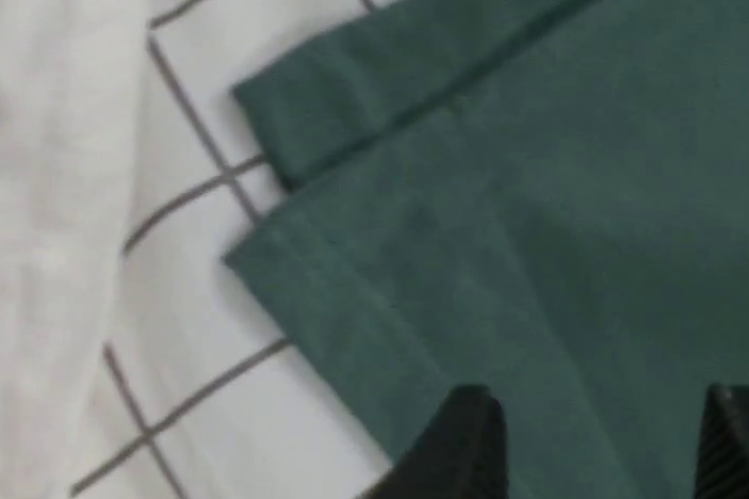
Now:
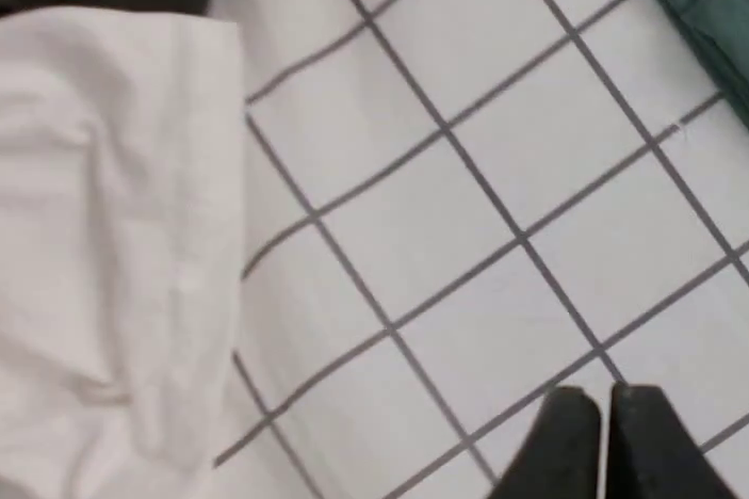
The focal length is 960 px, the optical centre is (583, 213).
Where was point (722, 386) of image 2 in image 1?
hidden
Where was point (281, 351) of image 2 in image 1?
[172, 358]
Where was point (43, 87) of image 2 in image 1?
out of view
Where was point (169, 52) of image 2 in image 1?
out of view
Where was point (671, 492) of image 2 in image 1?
on the gripper
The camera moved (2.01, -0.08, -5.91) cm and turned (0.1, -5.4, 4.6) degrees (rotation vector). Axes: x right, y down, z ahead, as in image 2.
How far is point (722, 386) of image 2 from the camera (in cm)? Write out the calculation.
Match in image 1: hidden, so can't triangulate
Depth by eye ≈ 28.3 cm
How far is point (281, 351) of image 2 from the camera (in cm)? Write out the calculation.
Match in image 1: (172, 358)
Lens distortion: small
Without the rotation = (172, 358) rotated by (-0.1, 5.4, -4.6) degrees = (287, 383)
Shift in y = 383 − 351 = 32 px
Pixels from centre = 383 − 213 = 170 px
Depth = (focal length × move down − pixels from centre × move ahead) ÷ shift = (960 × (-0.08) − 170 × (-5.91)) ÷ 32 = (-76.8 − (-1004.7)) ÷ 32 = 927.9 ÷ 32 = 29.0 cm
